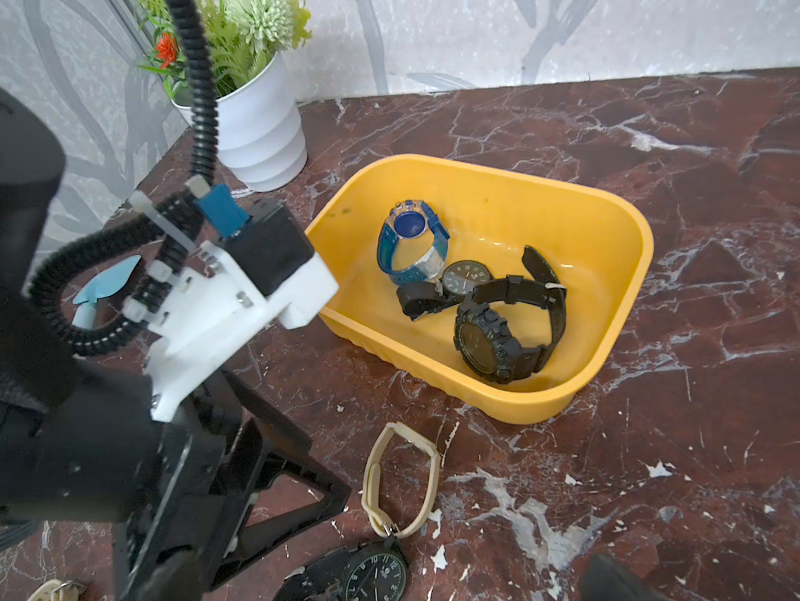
> Dragging both straight at the camera, does the blue watch near <410, 242> reach it after the black watch near <373, 584>?
yes
> Tearing strips off a print of this image starting at its bottom, which of the blue watch near <410, 242> or the black watch near <373, 584> is torn away first?
the black watch
